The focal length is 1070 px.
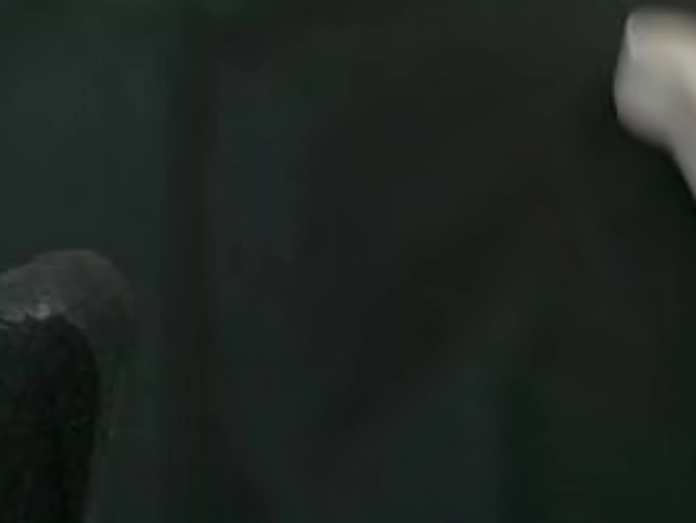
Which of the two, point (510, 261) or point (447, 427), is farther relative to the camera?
point (510, 261)

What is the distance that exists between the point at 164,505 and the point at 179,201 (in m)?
0.14

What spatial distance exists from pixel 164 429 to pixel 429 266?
124mm

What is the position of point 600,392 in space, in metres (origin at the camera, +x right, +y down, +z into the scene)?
(0.079, 0.042, 0.338)

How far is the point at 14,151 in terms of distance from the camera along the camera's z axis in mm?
403

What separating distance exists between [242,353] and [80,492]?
0.789 feet

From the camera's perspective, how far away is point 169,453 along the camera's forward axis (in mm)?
289

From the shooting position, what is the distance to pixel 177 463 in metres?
0.29

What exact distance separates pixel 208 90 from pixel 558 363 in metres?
0.21

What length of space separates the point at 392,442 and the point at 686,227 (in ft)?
0.61

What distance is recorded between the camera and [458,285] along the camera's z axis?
1.231ft

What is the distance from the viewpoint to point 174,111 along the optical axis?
17.58 inches

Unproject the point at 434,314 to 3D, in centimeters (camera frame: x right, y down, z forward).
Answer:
(2.9, 1.8, 35.9)

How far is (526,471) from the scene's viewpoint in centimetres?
30.5

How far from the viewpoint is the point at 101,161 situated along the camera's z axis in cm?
40.7

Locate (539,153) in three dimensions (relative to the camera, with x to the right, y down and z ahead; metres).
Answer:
(0.083, -0.047, 0.460)

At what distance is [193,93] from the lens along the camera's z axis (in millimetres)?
462

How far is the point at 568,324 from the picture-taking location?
14.39 inches

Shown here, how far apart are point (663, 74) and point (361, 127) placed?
144 mm
